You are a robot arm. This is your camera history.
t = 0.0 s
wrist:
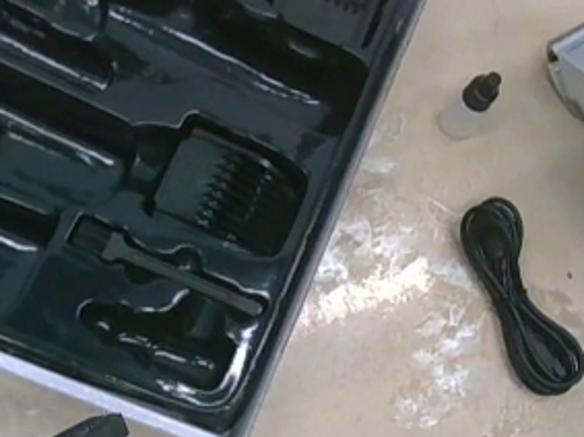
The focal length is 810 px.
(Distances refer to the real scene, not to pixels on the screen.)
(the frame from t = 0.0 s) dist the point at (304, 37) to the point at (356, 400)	179 millimeters
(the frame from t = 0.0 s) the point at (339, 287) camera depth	411 millimeters
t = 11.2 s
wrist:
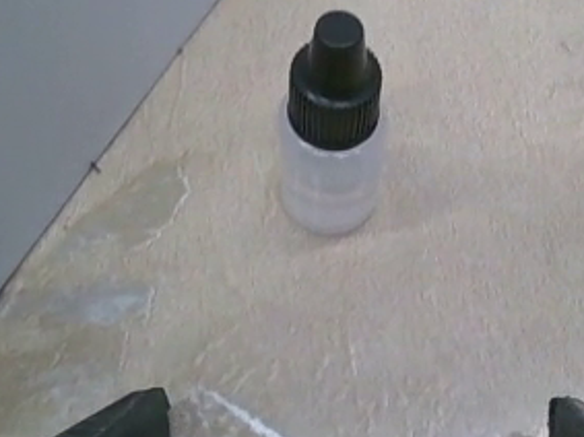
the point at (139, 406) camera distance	142 millimeters
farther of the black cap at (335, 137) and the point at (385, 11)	the point at (385, 11)
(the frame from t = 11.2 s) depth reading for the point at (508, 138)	183 millimeters
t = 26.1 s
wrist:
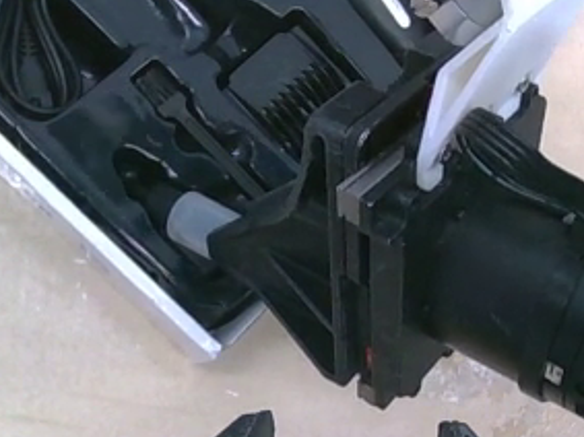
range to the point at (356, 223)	191 millimeters
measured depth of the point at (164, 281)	311 millimeters
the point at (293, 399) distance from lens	372 millimeters
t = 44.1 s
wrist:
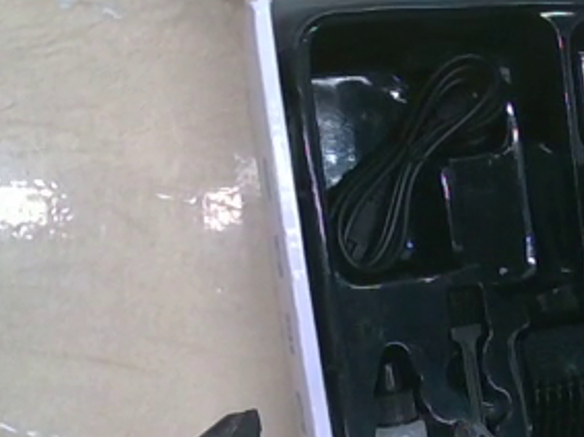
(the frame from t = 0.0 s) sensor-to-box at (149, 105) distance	367 millimeters
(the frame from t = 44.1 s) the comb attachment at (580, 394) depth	297 millimeters
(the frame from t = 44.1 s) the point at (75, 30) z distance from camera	333 millimeters
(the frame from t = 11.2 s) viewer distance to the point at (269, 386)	157 millimeters
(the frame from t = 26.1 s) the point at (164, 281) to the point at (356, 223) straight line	137 millimeters
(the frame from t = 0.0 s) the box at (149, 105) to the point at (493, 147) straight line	196 millimeters
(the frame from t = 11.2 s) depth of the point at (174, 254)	171 millimeters
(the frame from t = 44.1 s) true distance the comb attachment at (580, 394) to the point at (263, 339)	129 millimeters
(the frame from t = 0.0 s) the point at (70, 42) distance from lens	373 millimeters
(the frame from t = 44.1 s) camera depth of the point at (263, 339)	331 millimeters
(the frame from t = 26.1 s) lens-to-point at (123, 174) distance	316 millimeters
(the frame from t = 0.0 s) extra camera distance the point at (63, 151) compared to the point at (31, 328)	60 millimeters
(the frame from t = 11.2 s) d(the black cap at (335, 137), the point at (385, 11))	70 millimeters
